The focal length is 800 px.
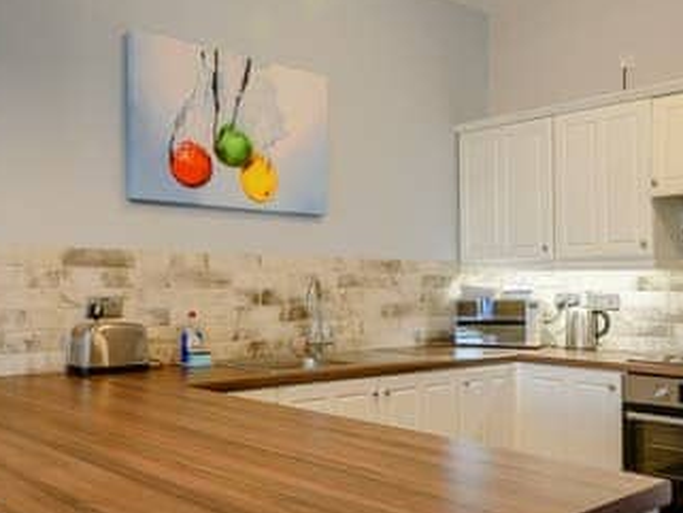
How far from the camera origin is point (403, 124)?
4.31 meters

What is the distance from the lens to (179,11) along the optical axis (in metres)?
3.34

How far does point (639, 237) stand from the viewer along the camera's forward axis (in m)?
3.74

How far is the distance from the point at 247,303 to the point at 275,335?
0.70 feet

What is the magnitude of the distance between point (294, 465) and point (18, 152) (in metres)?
1.95

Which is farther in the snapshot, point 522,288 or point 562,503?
point 522,288

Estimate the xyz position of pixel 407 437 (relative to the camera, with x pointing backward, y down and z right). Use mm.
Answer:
(-1671, 365, 135)

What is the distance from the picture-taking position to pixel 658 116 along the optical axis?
367 centimetres

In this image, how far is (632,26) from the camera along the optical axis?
4.12 meters

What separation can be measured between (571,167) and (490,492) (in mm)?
3023

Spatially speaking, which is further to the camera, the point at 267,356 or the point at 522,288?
the point at 522,288

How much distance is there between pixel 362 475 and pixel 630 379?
2373 millimetres

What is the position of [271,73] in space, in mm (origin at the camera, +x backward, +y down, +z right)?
(-3652, -847, -324)

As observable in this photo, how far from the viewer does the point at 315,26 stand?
12.8 feet

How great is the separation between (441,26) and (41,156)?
2.53m

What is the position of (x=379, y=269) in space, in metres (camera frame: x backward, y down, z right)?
(-4.17, 0.06, 0.20)

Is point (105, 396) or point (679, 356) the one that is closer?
point (105, 396)

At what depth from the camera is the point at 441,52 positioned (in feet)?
14.9

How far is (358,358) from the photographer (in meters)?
3.60

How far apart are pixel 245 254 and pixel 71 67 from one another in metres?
1.08

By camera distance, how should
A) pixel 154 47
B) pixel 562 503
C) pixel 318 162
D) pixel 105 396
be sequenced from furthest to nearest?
pixel 318 162, pixel 154 47, pixel 105 396, pixel 562 503

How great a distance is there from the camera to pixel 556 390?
3.70m

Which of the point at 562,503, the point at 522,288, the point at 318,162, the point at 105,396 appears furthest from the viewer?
the point at 522,288
